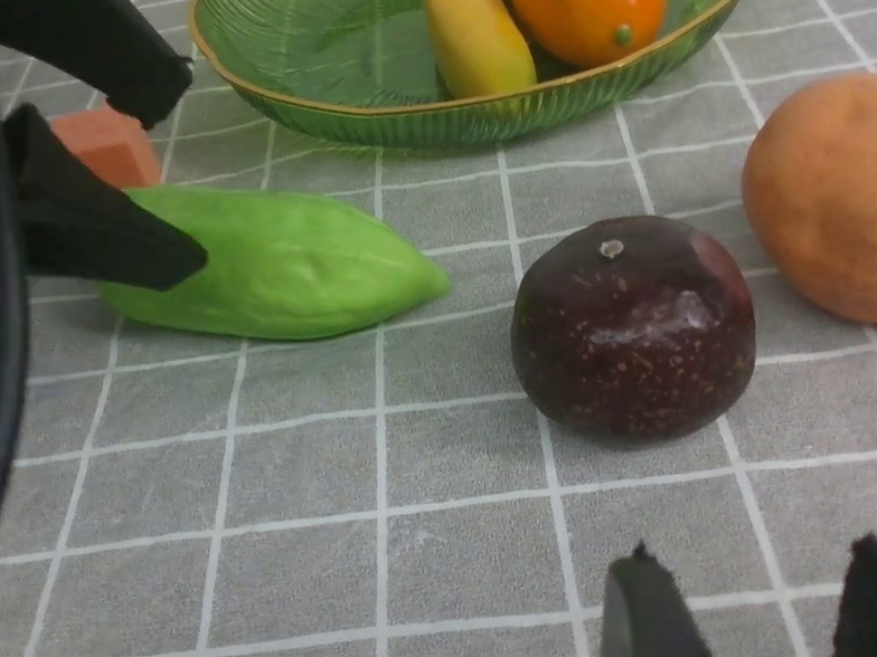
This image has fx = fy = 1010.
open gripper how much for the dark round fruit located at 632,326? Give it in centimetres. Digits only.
6.2
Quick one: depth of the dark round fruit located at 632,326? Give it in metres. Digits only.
0.253
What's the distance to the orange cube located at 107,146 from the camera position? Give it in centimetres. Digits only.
40.2
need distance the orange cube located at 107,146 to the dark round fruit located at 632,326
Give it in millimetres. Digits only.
237
